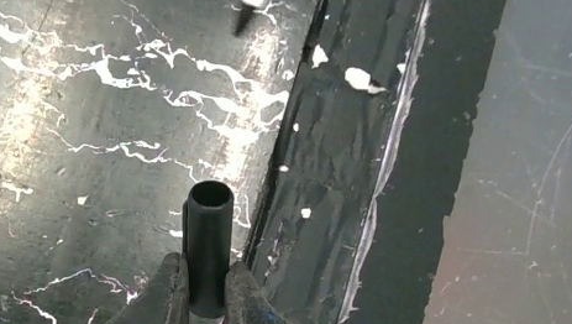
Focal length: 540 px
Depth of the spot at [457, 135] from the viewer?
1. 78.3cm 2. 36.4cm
2

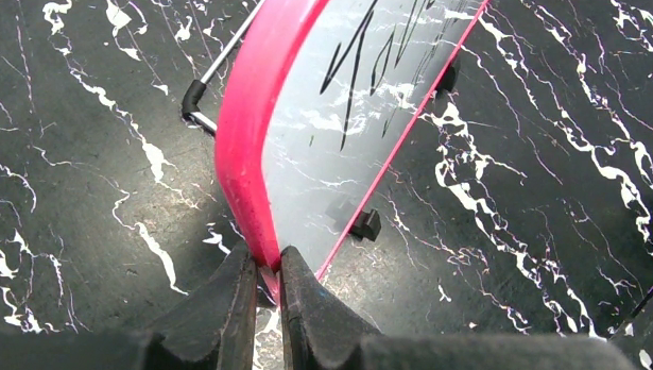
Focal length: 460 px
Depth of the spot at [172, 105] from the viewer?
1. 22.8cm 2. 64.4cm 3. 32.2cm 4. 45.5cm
3

